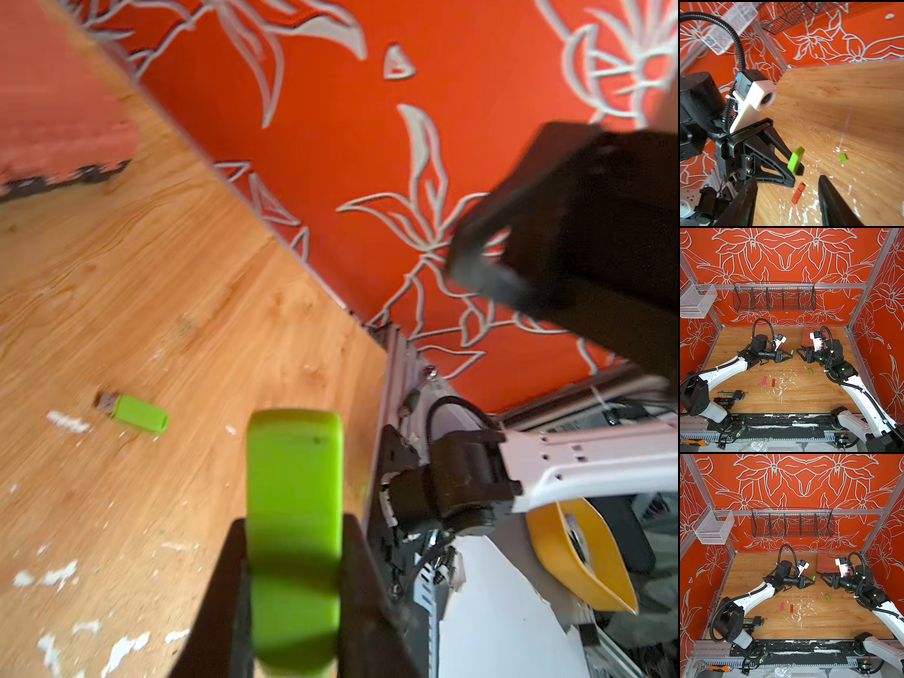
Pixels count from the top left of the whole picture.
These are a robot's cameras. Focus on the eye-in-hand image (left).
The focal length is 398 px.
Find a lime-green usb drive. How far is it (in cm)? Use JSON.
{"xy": [295, 485], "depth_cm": 7.5}
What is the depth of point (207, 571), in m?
0.305
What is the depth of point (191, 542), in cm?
30.7
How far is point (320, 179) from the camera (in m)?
0.624
